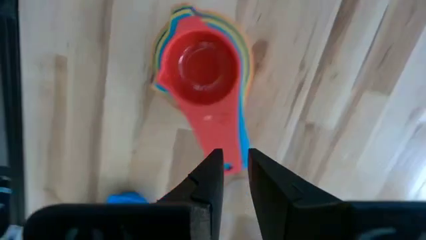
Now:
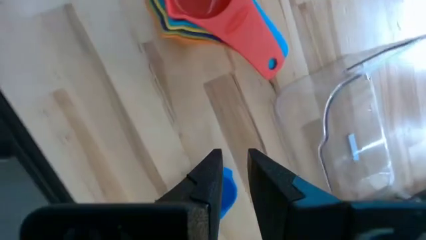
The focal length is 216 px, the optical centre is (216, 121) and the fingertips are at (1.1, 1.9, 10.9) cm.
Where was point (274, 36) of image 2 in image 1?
[240, 148]
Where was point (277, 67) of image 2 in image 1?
[230, 169]
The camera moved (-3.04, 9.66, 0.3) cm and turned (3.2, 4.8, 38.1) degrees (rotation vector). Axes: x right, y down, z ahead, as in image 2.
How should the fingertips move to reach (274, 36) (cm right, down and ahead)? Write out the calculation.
Same point in image 1: (240, 148)
Lens distortion: small
Corrected for the turn = (240, 148) rotated by (-3.2, -4.8, -38.1) degrees = (239, 144)
Shift in y = 144 - 36 = 108 px
Pixels from centre = 144 - 121 = 23 px
Depth = (focal length × move down - pixels from centre × move ahead) / shift = (216 × 9.66 - 23 × 0.3) / 108 = (2086.56 - 6.9) / 108 = 2079.66 / 108 = 19.3 cm
Right of the camera = (x - centre x) × depth / focal length = (274 - 216) × 19.3 / 216 = 5.2 cm
Down from the camera = (y - centre y) × depth / focal length = (36 - 121) × 19.3 / 216 = -7.6 cm
Offset = (right, down, depth) - fingertips = (5.2, -7.6, 19.3) - (1.1, 1.9, 10.9) = (4.1, -9.5, 8.4) cm
Between the fingers? no
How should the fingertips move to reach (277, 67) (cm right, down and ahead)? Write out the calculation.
Same point in image 1: (230, 169)
Lens distortion: small
Corrected for the turn = (230, 169) rotated by (-3.2, -4.8, -38.1) degrees = (244, 167)
Shift in y = 167 - 67 = 100 px
Pixels from centre = 167 - 121 = 46 px
Depth = (focal length × move down - pixels from centre × move ahead) / shift = (216 × 9.66 - 46 × 0.3) / 100 = (2086.56 - 13.8) / 100 = 2072.76 / 100 = 20.7 cm
Right of the camera = (x - centre x) × depth / focal length = (277 - 216) × 20.7 / 216 = 5.8 cm
Down from the camera = (y - centre y) × depth / focal length = (67 - 121) × 20.7 / 216 = -5.2 cm
Offset = (right, down, depth) - fingertips = (5.8, -5.2, 20.7) - (1.1, 1.9, 10.9) = (4.7, -7.1, 9.8) cm
Between the fingers? no
